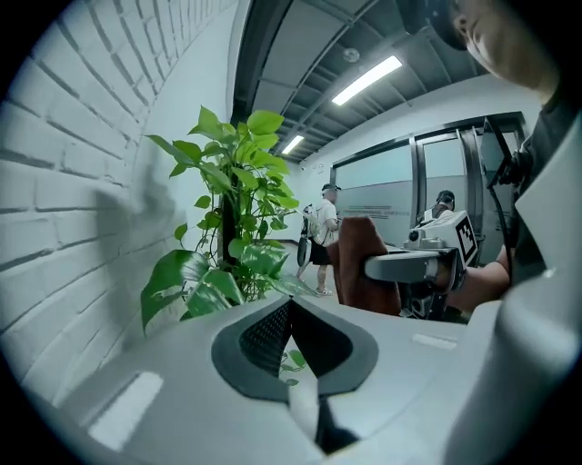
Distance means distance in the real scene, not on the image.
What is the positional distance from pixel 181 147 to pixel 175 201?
1.063 ft

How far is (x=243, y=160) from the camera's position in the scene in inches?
24.66

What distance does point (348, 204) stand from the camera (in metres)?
3.144

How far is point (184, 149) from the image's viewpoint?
379 millimetres

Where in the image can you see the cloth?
(359,264)

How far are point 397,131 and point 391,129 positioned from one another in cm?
15.4

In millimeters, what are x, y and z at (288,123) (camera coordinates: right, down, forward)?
(-46, -2669, 2981)

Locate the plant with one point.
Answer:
(232, 237)

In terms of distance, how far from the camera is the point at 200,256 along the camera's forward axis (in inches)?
12.35

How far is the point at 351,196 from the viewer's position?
3.061m

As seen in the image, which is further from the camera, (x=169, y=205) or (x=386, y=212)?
(x=386, y=212)

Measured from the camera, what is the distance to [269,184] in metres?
0.606

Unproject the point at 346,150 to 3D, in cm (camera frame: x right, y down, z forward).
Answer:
(139.9, -199.6, 305.5)

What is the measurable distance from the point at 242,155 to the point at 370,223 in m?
0.627

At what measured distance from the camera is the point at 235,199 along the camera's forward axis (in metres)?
0.521

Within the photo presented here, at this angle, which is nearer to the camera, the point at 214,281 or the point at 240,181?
the point at 214,281

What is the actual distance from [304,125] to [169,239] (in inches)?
144.94

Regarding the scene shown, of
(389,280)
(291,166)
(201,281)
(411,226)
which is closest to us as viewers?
(389,280)

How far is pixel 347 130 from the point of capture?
2.910 metres
